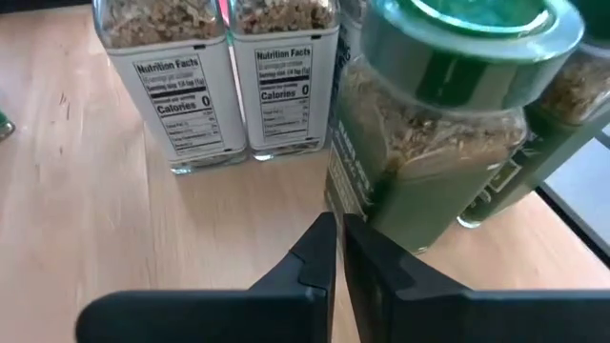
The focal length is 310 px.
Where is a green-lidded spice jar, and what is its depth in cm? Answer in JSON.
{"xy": [429, 133], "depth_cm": 7.4}
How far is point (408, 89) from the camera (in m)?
0.07
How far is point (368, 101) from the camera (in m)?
0.08
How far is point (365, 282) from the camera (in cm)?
7.5
